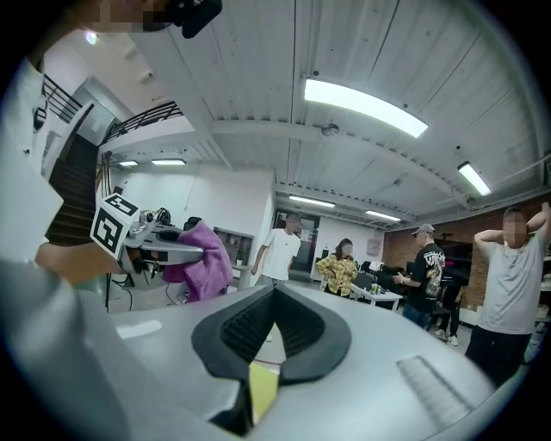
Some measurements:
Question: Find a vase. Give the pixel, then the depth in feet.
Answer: This image doesn't seem to have a vase in it.

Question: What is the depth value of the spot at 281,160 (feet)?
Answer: 8.0 feet.

